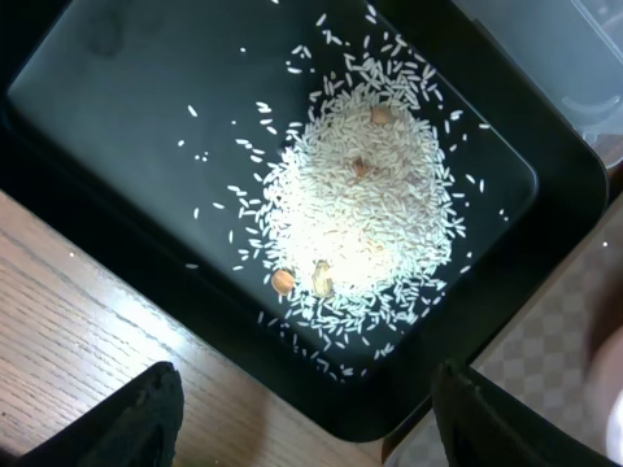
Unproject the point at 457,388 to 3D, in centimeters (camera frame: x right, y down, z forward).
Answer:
(2.9, 3.1, 8.4)

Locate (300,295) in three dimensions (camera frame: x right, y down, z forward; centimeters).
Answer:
(-0.6, 3.5, 24.0)

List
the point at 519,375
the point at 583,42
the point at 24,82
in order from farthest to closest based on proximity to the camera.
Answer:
the point at 519,375 > the point at 24,82 > the point at 583,42

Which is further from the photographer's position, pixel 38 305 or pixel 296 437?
pixel 296 437

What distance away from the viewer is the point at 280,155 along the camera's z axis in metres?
0.22

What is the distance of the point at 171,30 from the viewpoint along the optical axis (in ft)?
0.68

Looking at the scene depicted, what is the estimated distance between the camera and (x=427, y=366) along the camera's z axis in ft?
0.76

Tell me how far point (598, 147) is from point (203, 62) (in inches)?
8.45

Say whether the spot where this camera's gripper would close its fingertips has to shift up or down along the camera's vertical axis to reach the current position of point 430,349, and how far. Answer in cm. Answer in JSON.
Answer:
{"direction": "down", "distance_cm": 3.1}

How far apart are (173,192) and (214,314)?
0.226ft

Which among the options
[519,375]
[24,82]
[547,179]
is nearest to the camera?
[24,82]

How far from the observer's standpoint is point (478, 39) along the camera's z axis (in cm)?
18.5

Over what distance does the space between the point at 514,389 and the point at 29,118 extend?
12.47 inches

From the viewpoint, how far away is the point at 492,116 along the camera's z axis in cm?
22.3

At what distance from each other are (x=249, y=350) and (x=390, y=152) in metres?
0.13

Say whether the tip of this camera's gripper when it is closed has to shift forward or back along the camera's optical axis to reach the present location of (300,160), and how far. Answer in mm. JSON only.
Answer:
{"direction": "forward", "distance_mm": 128}

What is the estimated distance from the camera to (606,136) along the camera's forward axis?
22.7cm

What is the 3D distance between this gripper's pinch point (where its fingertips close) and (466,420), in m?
0.04

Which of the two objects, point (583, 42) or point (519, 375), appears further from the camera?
point (519, 375)

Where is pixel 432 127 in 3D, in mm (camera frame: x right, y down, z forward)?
(65, -56, 226)

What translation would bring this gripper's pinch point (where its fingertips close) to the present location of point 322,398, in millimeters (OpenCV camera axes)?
(9, 59, 142)

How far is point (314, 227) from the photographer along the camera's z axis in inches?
9.03

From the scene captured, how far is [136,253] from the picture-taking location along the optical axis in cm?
21.9

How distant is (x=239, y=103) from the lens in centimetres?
21.6

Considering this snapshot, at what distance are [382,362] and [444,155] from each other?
12.6cm

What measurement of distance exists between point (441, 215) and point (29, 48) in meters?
0.23
